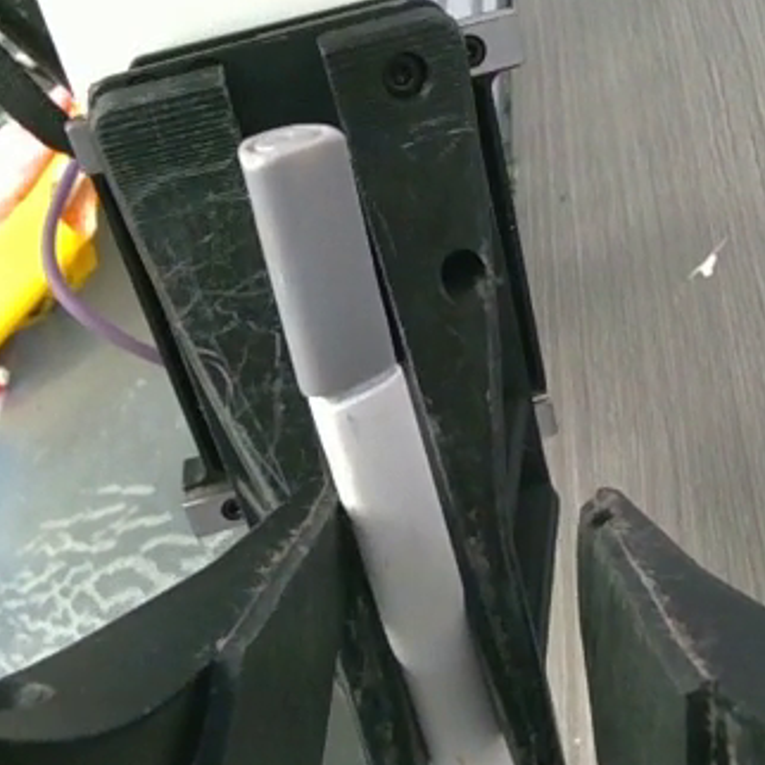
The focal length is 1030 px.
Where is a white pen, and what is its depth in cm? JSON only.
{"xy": [302, 200], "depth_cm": 11.2}
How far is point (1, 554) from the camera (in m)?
0.680
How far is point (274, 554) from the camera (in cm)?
11.1
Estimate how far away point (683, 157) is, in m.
0.487
